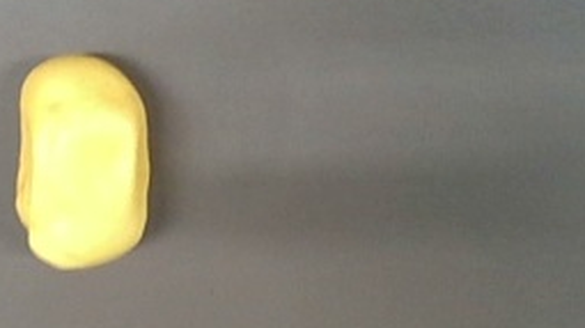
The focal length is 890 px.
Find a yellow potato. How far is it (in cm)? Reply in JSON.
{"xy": [83, 122], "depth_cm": 34.4}
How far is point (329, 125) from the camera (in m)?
0.387
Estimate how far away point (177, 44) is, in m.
0.381
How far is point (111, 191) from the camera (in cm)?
35.2
